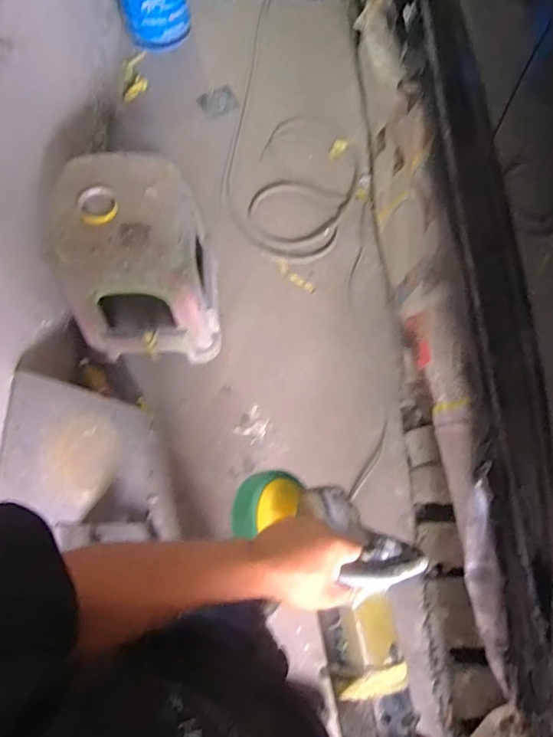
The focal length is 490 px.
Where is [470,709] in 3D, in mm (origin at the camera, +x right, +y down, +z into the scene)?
(507, 891, 1283)

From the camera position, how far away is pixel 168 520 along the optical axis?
1.365 meters

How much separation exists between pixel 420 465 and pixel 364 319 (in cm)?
49.2

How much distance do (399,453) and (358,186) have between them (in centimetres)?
95.1

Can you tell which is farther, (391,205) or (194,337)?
(391,205)

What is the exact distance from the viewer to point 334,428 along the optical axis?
1473 millimetres

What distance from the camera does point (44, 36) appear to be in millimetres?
1199

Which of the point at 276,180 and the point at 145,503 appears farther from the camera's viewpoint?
the point at 276,180

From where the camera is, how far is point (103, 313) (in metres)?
1.235

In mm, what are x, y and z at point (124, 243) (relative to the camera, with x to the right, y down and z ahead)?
(-329, -271, 1063)

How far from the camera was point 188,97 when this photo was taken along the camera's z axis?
6.256 feet

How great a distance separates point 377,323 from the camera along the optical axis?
5.237 feet

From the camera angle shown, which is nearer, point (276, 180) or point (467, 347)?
point (467, 347)

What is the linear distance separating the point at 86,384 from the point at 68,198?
1.818ft

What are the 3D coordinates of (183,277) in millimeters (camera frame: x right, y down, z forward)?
(-222, -217, 1174)

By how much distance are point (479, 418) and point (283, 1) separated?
1.962 metres

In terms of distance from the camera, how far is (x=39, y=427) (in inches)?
42.67

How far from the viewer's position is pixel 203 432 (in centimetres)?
144.7

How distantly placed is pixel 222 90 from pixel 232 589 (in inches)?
77.75

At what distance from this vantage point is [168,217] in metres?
1.076

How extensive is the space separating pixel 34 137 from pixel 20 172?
0.129 metres

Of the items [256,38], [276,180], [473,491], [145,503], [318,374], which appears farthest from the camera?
[256,38]

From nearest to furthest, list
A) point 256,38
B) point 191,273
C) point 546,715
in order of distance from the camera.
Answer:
point 546,715, point 191,273, point 256,38
